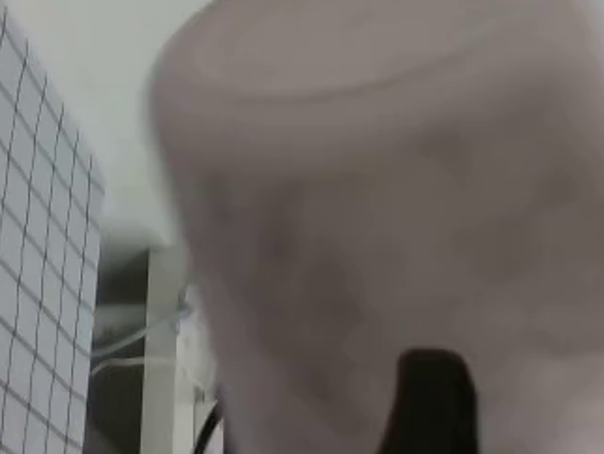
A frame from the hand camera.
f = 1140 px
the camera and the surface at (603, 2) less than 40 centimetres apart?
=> No.
